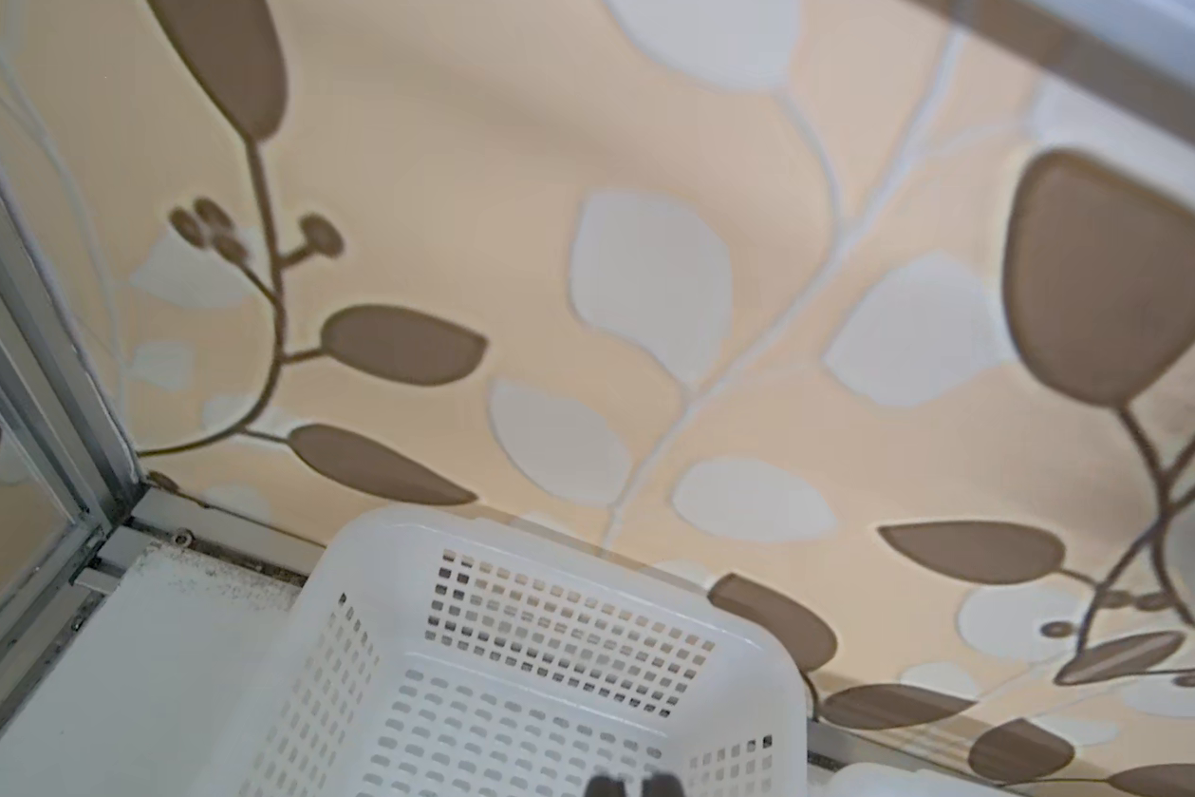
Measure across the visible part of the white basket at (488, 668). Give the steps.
Real span ≈ 26.8 cm
Edges: (211, 765), (804, 765)
Span in the image = 804 - 211 = 593 px
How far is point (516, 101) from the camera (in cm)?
20.3
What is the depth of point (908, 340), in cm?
23.4
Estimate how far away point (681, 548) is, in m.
0.359
